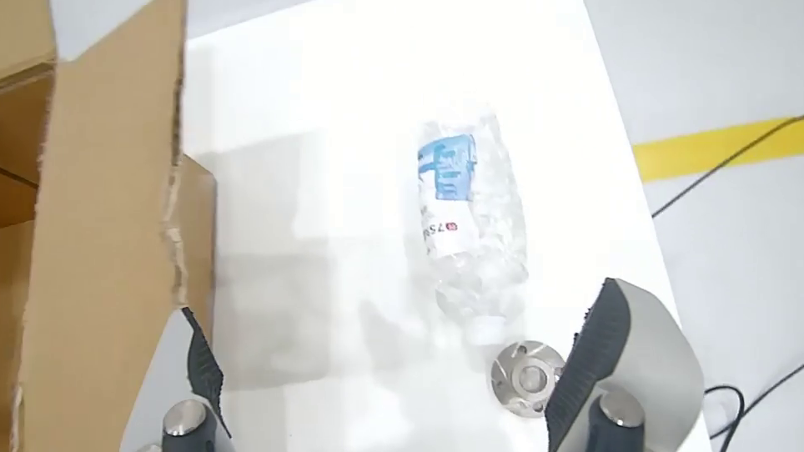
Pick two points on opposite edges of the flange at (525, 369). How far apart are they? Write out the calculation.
Real span ≈ 5.6 cm
Endpoints: (507, 409), (539, 341)
Span in pixels = √((539 - 507)² + (409 - 341)²) = 75 px
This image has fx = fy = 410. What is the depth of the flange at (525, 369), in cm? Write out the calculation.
Depth = focal length × real span / span in pixels = 410 × 5.6 / 75 = 30.6 cm
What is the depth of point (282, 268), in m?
0.352
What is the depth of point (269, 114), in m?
0.386
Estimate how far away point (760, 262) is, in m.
0.826
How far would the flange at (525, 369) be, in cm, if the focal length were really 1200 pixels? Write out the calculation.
Depth = focal length × real span / span in pixels = 1200 × 5.6 / 75 = 89.6 cm
